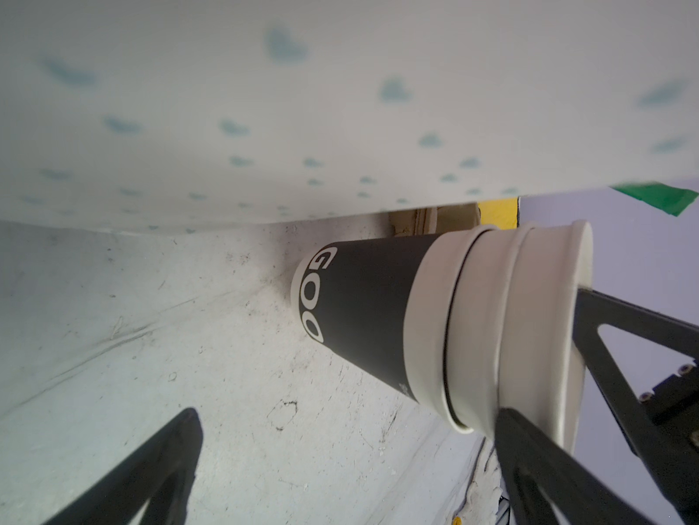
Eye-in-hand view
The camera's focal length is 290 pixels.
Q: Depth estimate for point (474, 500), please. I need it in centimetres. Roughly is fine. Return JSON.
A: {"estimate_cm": 47}
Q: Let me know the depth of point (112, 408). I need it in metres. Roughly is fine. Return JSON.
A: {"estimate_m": 0.14}
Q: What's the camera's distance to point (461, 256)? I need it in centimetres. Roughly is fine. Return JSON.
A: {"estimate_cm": 11}
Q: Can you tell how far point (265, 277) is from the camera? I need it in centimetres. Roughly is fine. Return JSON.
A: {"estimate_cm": 20}
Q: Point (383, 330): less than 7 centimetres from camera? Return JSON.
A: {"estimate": false}
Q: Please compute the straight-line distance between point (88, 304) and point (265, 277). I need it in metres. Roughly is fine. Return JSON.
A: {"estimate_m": 0.09}
